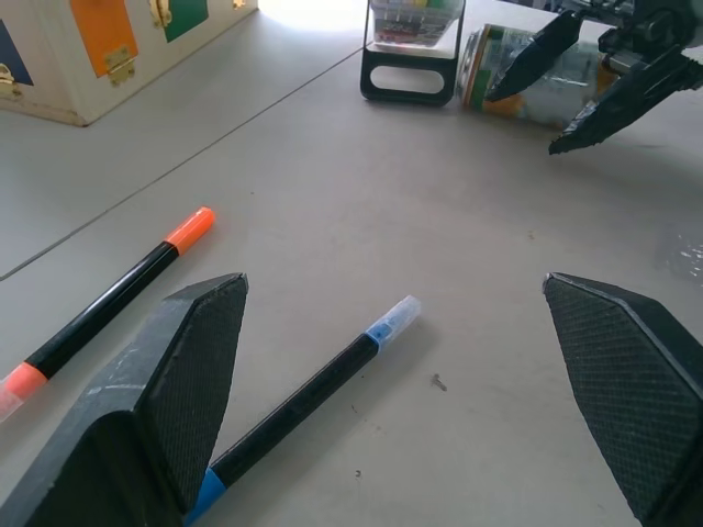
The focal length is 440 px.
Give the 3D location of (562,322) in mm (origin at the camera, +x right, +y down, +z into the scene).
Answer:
(46, 12, 95)

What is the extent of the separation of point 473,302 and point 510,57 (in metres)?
0.195

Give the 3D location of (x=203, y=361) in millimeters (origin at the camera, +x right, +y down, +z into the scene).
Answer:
(-25, 16, 74)

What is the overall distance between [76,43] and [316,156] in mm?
170

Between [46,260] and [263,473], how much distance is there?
0.490ft

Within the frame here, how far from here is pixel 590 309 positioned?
0.085 metres

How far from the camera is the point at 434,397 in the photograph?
0.588ft

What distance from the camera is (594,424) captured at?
0.264 feet

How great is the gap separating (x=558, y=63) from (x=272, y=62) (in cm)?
24.0

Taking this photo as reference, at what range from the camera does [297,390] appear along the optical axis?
0.175 metres

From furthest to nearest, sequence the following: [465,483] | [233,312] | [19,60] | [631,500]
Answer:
[19,60], [465,483], [233,312], [631,500]

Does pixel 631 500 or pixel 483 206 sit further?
pixel 483 206

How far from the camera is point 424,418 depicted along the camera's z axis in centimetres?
17.3

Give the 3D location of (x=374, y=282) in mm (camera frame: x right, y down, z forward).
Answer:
(11, 8, 219)

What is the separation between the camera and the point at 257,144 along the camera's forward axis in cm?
29.7

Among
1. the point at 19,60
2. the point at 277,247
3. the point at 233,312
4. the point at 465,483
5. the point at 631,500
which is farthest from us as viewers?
the point at 19,60

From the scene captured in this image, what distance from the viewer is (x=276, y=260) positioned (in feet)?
0.730

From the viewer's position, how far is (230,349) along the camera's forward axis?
0.089 meters

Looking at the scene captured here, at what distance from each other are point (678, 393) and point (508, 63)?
0.300 m

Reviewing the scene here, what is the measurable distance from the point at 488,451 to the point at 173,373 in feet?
0.457

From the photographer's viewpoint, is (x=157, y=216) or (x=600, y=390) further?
(x=157, y=216)

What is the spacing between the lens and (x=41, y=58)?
0.271 meters

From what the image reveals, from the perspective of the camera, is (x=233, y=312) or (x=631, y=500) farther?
(x=233, y=312)
